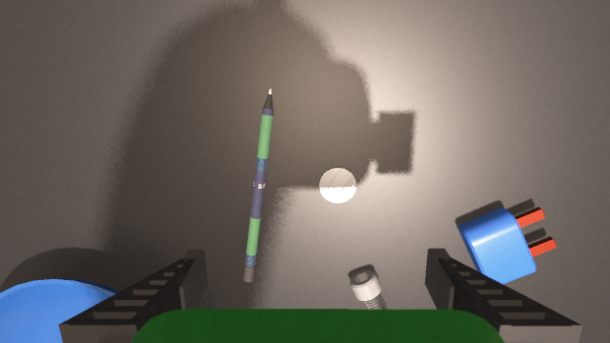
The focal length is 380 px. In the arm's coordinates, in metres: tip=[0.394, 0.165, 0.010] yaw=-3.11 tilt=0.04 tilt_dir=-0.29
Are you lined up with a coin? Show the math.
Coin: at (337, 185)
Spot straight below the gripper: (320, 188)
Offset right in the image ≈ 0.012 m
Offset up in the image ≈ 0.003 m
Image right, in the arm's axes = (cos(yaw), sin(yaw)) = (cos(-3.11), sin(-3.11)) = (-1.000, -0.032)
Image up, in the arm's axes = (-sin(yaw), cos(yaw)) = (0.032, -1.000)
Move = offset right × image right + offset up × image up = 0.012 × (-1.000, -0.032) + 0.003 × (0.032, -1.000) = (-0.012, -0.003) m
Target = tip + move = (0.394, 0.165) + (-0.012, -0.003) = (0.382, 0.162) m
Distance to move = √((-0.012)² + (-0.003)²) = 0.012 m
Lined up (within 0.02 m)? 0.012 < 0.02, so yes
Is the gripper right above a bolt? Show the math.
Bolt: at (367, 289)
Spot straight below the gripper: (320, 188)
Offset right in the image ≈ 0.031 m
Offset up in the image ≈ -0.062 m
Image right, in the arm's axes = (cos(yaw), sin(yaw)) = (cos(-3.11), sin(-3.11)) = (-1.000, -0.032)
Image up, in the arm's axes = (-sin(yaw), cos(yaw)) = (0.032, -1.000)
Move = offset right × image right + offset up × image up = 0.031 × (-1.000, -0.032) + (-0.062) × (0.032, -1.000) = (-0.033, 0.061) m
Target = tip + move = (0.394, 0.165) + (-0.033, 0.061) = (0.361, 0.226) m
Distance to move = √((-0.033)² + 0.061²) = 0.069 m
Lined up (within 0.02 m)? 0.069 ≥ 0.02, so no
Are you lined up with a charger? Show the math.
Charger: at (503, 244)
Spot straight below the gripper: (320, 188)
Offset right in the image ≈ 0.110 m
Offset up in the image ≈ -0.027 m
Image right, in the arm's axes = (cos(yaw), sin(yaw)) = (cos(-3.11), sin(-3.11)) = (-1.000, -0.032)
Image up, in the arm's axes = (-sin(yaw), cos(yaw)) = (0.032, -1.000)
Move = offset right × image right + offset up × image up = 0.110 × (-1.000, -0.032) + (-0.027) × (0.032, -1.000) = (-0.111, 0.023) m
Target = tip + move = (0.394, 0.165) + (-0.111, 0.023) = (0.283, 0.188) m
Distance to move = √((-0.111)² + 0.023²) = 0.113 m
Lined up (within 0.02 m)? 0.113 ≥ 0.02, so no
